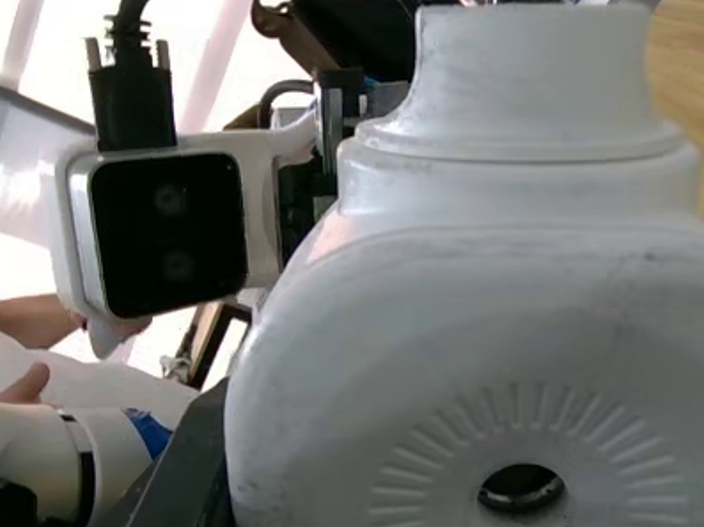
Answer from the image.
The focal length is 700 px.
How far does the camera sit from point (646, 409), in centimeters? Seen from the camera, point (646, 409) lies at a depth of 6 centimeters.
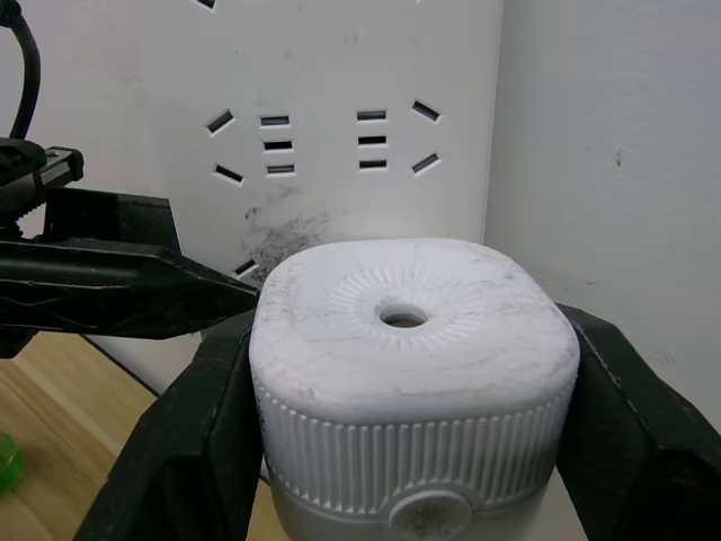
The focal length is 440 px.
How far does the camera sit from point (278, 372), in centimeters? Seen from the camera, point (278, 372) lies at a depth of 6 centimeters.
